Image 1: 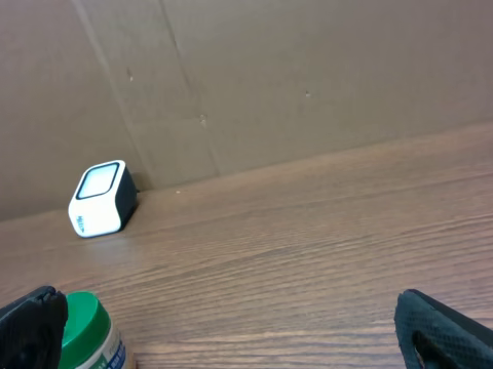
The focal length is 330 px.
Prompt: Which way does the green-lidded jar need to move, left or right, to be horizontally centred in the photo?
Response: right

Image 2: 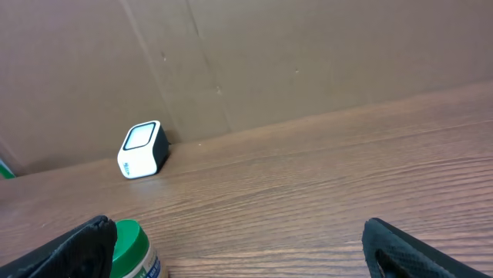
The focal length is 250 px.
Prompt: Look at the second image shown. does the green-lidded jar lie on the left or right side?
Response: left

